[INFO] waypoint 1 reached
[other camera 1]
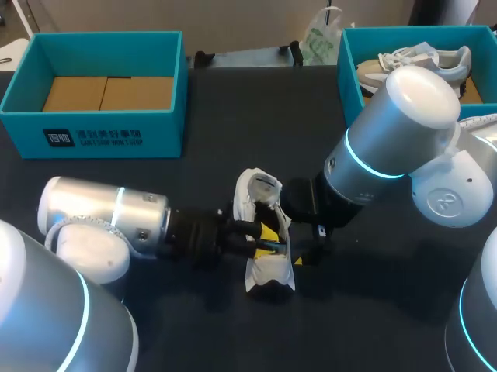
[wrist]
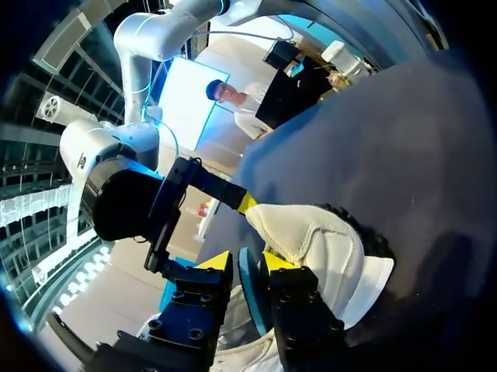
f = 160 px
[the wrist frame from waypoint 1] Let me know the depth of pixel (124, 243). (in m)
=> 1.91 metres
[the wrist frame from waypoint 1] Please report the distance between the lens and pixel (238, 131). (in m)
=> 2.02 metres
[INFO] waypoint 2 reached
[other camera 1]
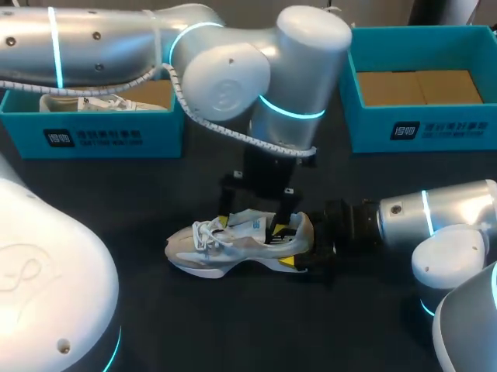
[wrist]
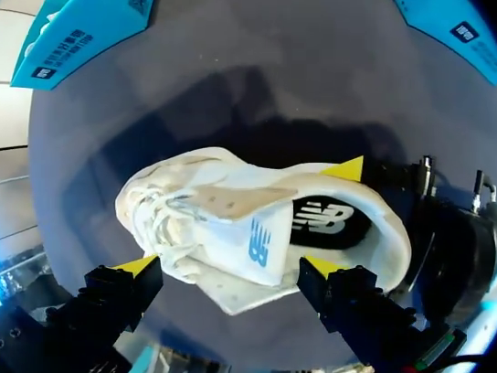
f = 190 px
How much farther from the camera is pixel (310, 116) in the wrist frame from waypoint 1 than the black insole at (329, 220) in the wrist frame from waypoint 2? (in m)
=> 0.20 metres
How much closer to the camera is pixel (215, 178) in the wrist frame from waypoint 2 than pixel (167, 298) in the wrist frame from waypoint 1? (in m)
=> 0.20 metres
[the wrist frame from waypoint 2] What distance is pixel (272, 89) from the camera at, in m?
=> 0.19 metres
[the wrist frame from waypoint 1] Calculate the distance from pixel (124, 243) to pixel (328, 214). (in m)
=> 2.78 metres
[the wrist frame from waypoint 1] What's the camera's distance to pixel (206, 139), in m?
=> 2.02 metres
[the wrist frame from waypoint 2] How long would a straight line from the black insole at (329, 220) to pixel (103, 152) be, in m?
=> 0.32 metres
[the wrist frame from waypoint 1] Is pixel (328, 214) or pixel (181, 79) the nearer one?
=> Pixel (328, 214)
